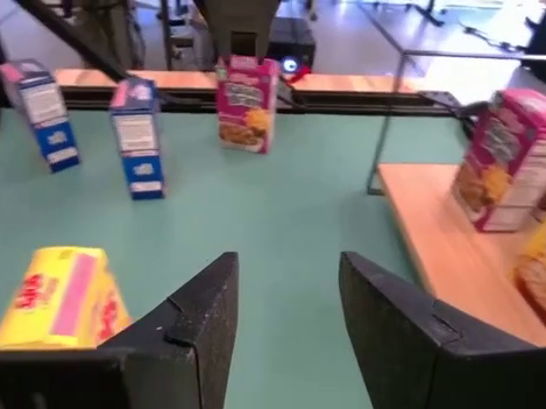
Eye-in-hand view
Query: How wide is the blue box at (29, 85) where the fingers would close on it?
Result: approx. 0.046 meters
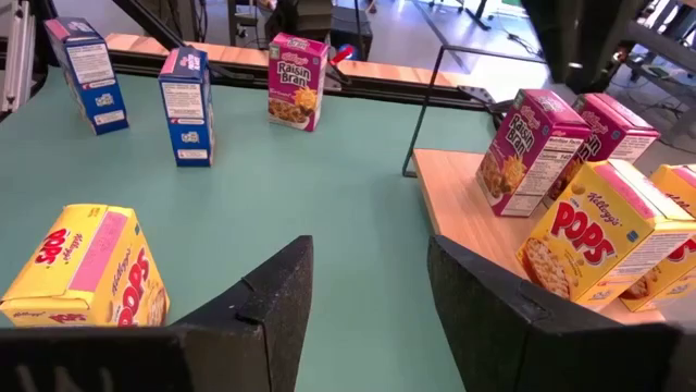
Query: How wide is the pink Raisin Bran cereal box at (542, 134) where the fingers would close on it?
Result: approx. 0.078 meters
